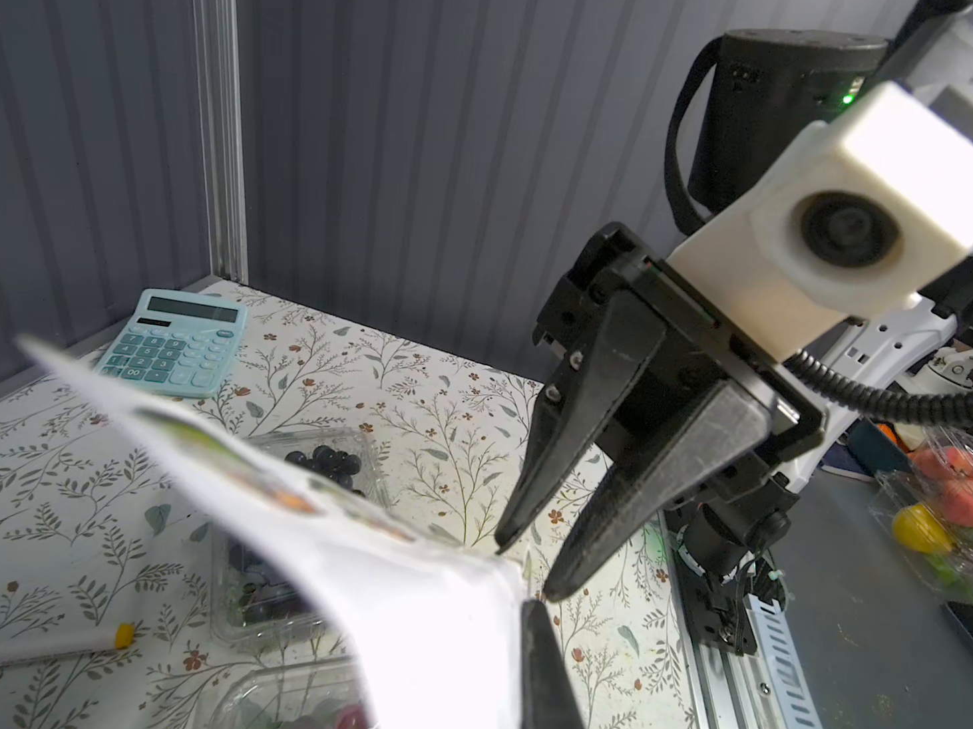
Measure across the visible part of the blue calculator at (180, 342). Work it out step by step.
Real span ≈ 12.7 cm
Opposite edges: (126, 325), (233, 360)
Span in the image = sqrt((233 - 126)^2 + (360 - 325)^2) = 113 px
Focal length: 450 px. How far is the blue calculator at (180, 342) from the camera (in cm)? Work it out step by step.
Depth = focal length * real span / span in the image = 450 * 12.7 / 113 = 50.6 cm
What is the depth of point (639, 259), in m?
0.16
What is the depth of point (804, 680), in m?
0.45
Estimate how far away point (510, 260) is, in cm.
71.3
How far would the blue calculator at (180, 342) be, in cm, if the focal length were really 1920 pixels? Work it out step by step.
Depth = focal length * real span / span in the image = 1920 * 12.7 / 113 = 215.8 cm
